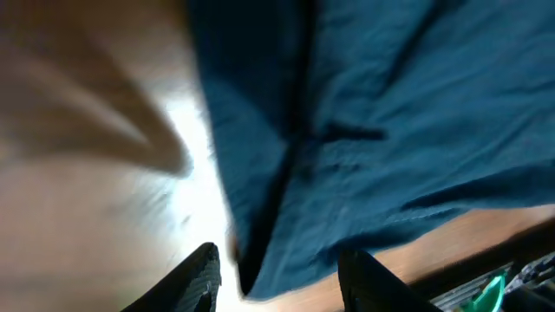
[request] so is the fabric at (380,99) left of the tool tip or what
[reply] No
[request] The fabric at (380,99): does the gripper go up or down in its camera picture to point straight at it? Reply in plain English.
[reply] For pointing at the fabric at (380,99), the required shift in the wrist image is up.
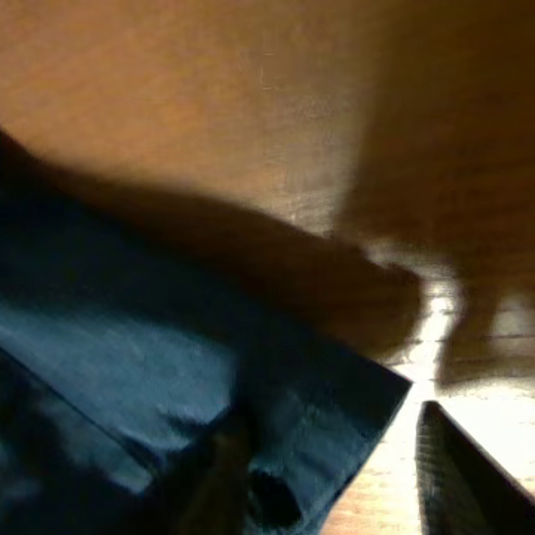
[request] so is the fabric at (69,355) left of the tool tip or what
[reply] Yes
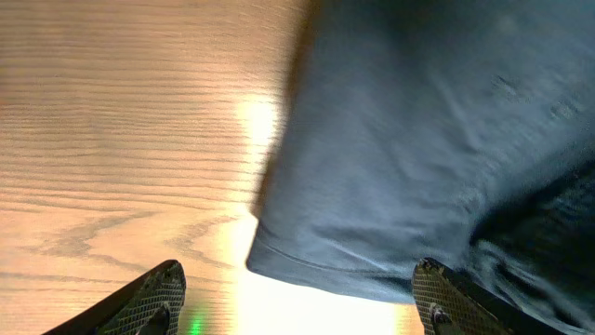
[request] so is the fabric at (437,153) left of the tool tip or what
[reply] No
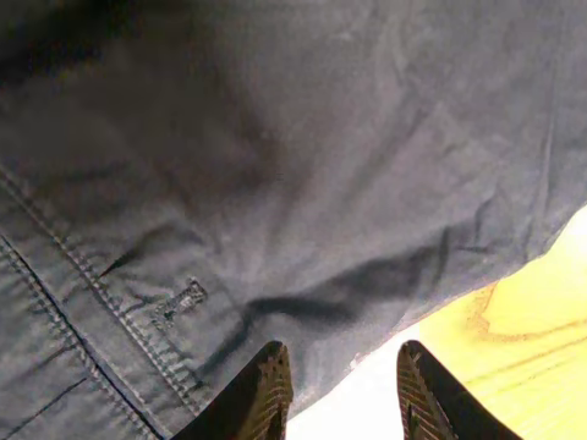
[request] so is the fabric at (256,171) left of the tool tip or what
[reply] Yes
